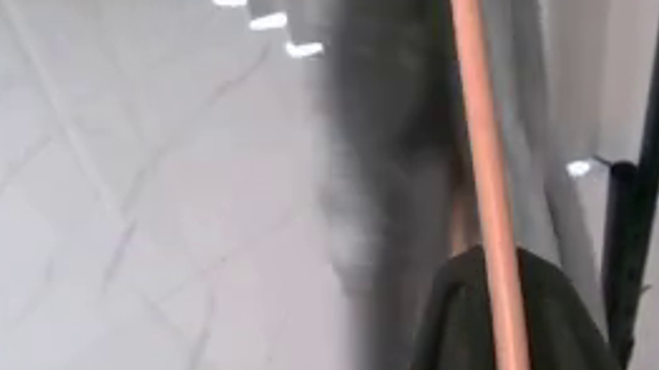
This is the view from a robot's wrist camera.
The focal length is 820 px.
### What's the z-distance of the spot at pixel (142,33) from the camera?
251 centimeters, roughly.

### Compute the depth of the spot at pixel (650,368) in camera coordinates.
Roughly 134 centimeters.

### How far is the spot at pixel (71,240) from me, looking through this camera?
That's 184 centimeters.

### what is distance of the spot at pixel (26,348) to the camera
Approximately 160 centimeters.

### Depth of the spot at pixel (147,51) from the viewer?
Approximately 243 centimeters.

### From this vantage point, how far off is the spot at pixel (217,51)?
It's roughly 238 centimeters from the lens.

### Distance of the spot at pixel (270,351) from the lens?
Depth: 153 centimeters.

